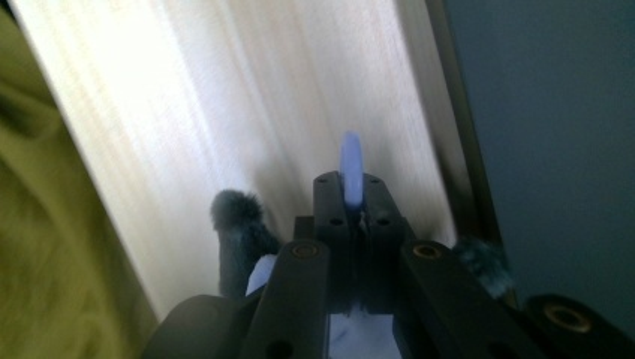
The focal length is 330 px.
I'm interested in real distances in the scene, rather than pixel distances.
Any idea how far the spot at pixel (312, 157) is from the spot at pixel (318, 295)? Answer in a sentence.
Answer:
The distance of the spot at pixel (312, 157) from the spot at pixel (318, 295) is about 7.2 cm.
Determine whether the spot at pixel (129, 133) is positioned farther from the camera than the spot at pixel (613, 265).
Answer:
Yes.
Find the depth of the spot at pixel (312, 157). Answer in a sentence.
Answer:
From the viewpoint of this photo, the spot at pixel (312, 157) is 12.3 cm away.
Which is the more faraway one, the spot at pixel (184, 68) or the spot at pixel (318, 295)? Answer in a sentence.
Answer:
Of the two, the spot at pixel (184, 68) and the spot at pixel (318, 295), the farther is the spot at pixel (184, 68).
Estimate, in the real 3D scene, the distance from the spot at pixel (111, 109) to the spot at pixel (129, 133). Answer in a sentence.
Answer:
The spot at pixel (111, 109) and the spot at pixel (129, 133) sit about 1.2 cm from each other.
